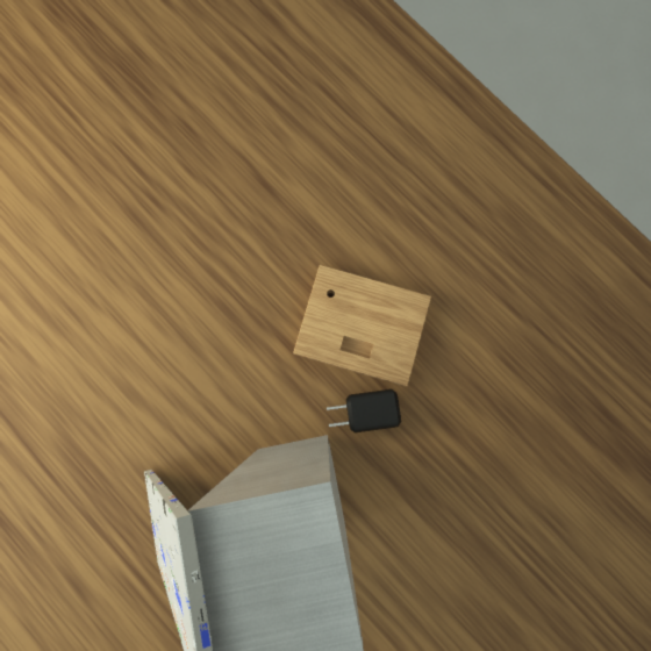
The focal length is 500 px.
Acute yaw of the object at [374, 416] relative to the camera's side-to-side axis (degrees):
8°
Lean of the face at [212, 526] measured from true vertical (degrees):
90°
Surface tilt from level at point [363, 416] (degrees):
1°
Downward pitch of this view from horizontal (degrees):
83°
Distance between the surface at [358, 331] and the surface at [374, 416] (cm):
7 cm
